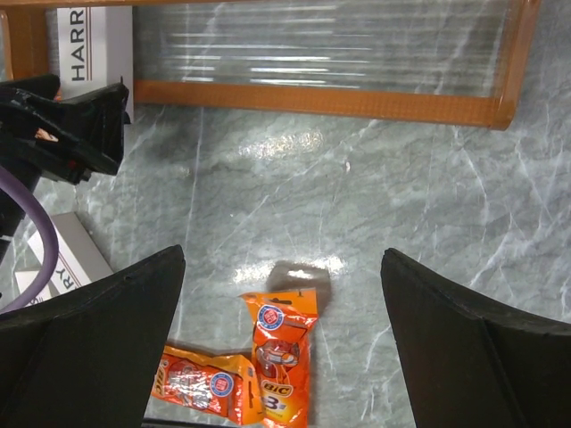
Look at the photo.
Q1. The orange pack at [215, 385] left of the gripper?
A1. Yes

